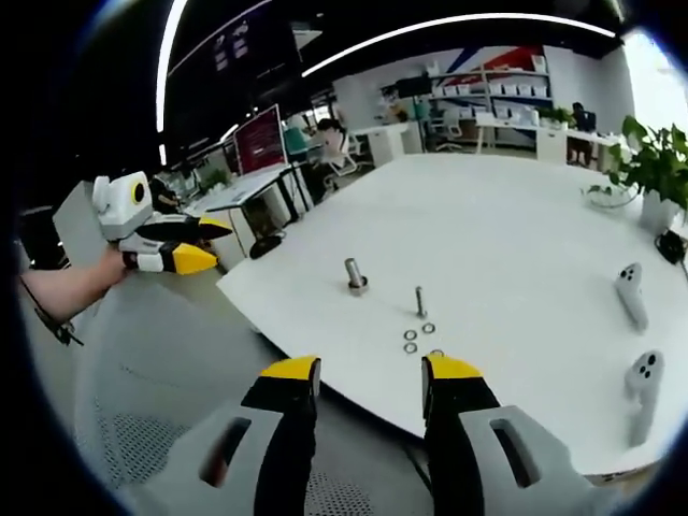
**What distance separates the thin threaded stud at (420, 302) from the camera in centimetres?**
30.2 centimetres.

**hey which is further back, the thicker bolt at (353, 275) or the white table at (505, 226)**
The white table.

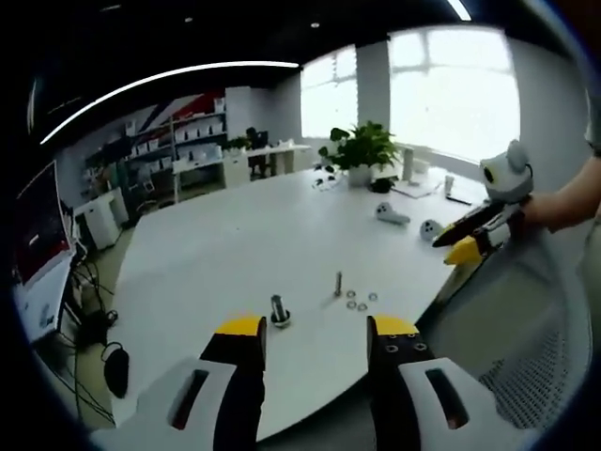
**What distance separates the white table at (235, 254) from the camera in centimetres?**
53.0 centimetres.

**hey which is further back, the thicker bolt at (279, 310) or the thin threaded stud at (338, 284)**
The thin threaded stud.

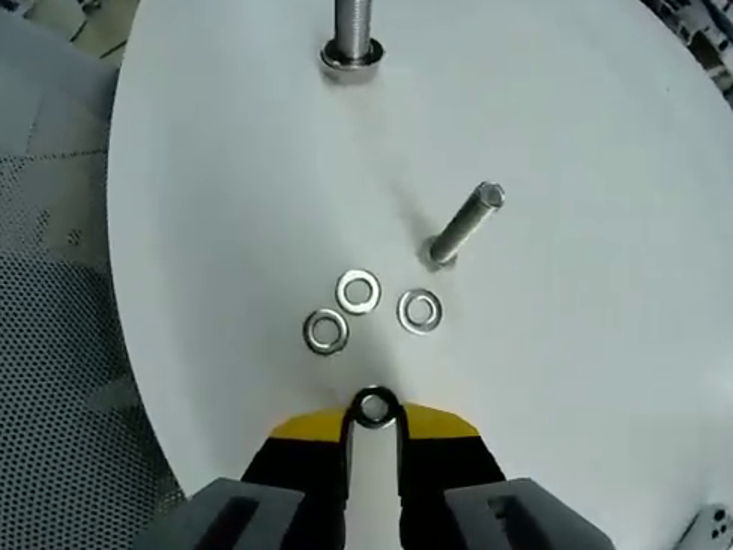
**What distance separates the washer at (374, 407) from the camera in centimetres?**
12.7 centimetres.

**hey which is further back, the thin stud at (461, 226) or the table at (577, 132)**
The table.

